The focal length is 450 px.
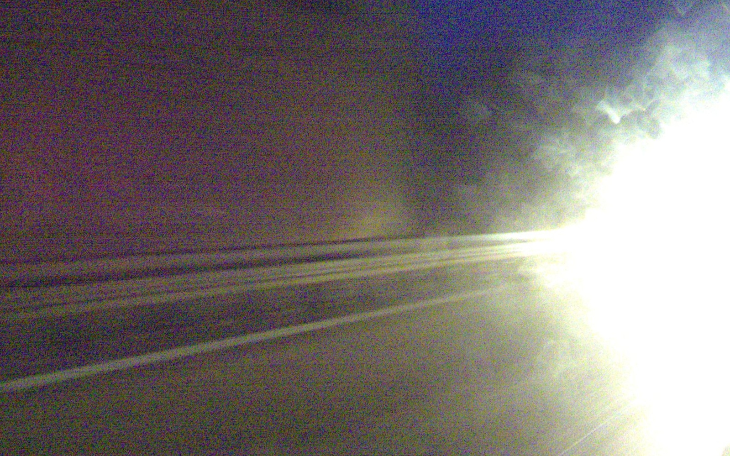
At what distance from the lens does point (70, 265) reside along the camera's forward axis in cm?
504

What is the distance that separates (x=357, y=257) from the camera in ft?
23.9

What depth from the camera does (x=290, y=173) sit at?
23.5 ft

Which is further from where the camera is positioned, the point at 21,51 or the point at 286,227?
the point at 286,227

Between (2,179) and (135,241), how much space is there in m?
1.44

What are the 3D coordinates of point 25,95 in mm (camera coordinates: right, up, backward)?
(-3740, 1418, -5115)

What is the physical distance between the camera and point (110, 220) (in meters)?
5.63

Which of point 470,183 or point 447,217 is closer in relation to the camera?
point 447,217

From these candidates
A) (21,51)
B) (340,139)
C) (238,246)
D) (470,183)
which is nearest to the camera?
(21,51)

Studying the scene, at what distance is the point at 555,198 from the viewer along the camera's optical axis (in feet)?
64.2

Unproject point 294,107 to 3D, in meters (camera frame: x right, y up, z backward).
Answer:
(-1.12, 1.87, -7.25)

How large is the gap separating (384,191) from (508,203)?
8730 millimetres

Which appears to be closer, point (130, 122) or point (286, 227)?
point (130, 122)

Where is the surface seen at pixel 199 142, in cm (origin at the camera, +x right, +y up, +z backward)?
(-227, 113, -631)

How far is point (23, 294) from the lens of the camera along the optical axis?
15.1ft

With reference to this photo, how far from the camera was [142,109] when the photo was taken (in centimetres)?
586

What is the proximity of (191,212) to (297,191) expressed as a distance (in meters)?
1.65

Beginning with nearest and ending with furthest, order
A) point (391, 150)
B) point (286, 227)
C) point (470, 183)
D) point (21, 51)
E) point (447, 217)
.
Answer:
point (21, 51), point (286, 227), point (391, 150), point (447, 217), point (470, 183)

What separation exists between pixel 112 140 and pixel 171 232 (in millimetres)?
1294

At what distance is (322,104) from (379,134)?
5.50 ft

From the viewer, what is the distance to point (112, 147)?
18.6 ft

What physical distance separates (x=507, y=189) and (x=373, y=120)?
1075cm

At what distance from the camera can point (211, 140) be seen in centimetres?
638
